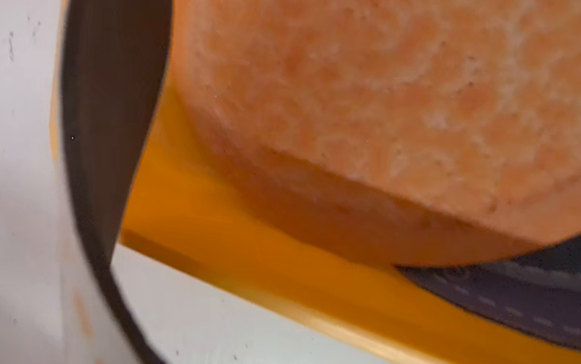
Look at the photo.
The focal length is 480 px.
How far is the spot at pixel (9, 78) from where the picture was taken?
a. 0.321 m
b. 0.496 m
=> a.
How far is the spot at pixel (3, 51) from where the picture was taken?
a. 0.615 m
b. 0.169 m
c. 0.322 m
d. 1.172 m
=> c.
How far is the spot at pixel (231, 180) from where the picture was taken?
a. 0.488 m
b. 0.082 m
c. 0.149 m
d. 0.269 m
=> d.
